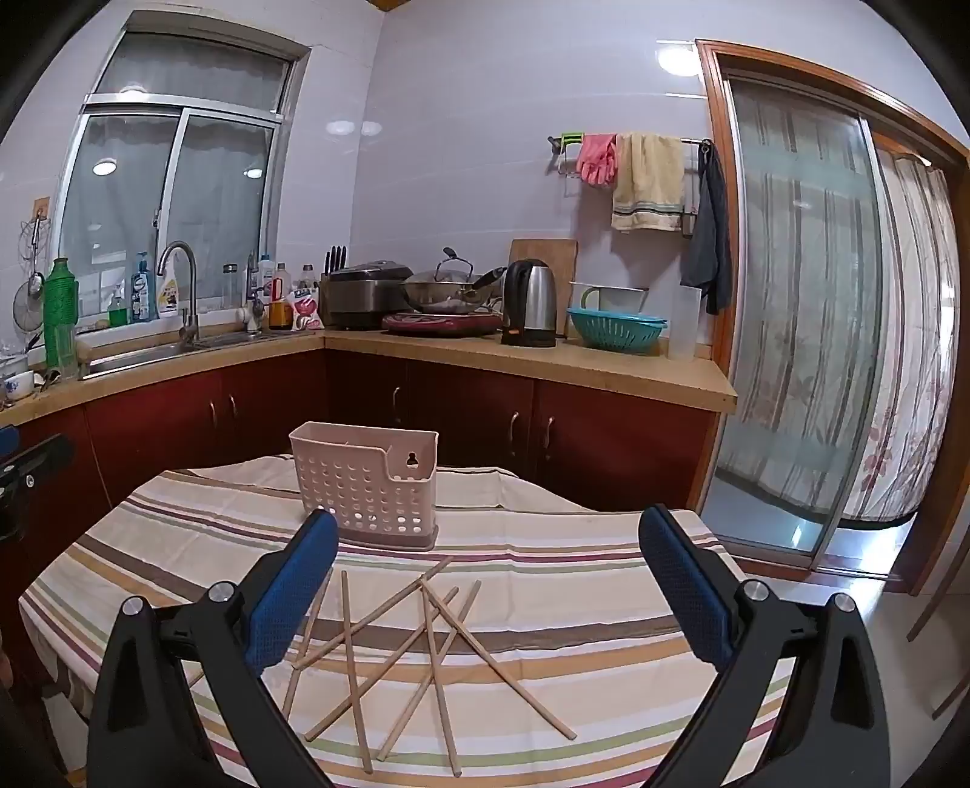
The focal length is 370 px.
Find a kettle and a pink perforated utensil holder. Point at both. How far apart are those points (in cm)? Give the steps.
Kettle: pixel (530, 283), depth: about 91.0 cm
Pink perforated utensil holder: pixel (371, 477), depth: about 42.4 cm
Difference across the image: about 47.5 cm
Depth difference = 91.0 - 42.4 = 48.6 cm
Total distance = sqrt(difference across the image^2 + depth difference^2) = sqrt(47.5^2 + 48.6^2) = 68.0 cm
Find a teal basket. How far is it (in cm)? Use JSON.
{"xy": [618, 332], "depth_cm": 95.7}
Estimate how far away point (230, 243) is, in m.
1.308
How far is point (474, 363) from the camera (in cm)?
84.6
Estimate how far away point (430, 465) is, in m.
0.470
